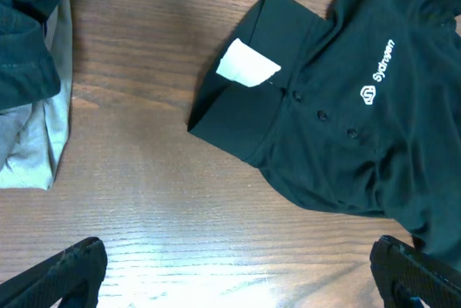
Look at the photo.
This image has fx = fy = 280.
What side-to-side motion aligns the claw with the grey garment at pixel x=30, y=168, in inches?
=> left by 6.8in
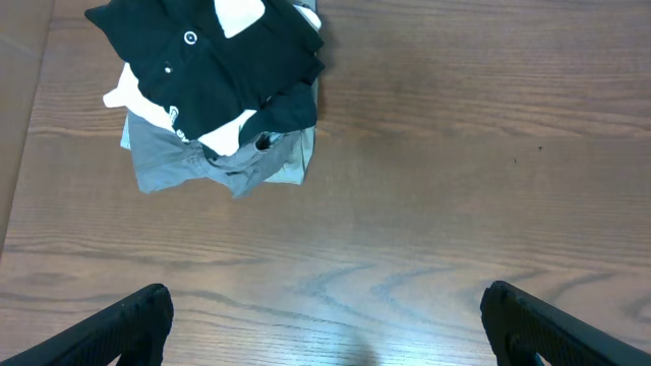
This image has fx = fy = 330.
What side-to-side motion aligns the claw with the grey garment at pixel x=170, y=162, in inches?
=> left by 8.2in
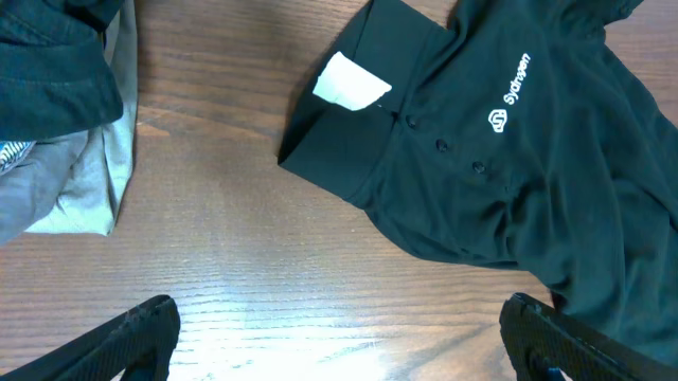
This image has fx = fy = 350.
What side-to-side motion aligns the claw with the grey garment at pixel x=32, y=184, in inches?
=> left by 7.1in
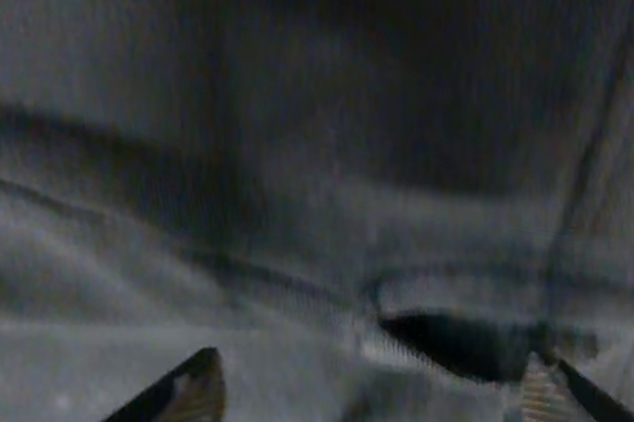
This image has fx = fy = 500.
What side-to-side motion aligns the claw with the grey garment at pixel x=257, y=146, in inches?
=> left by 0.9in
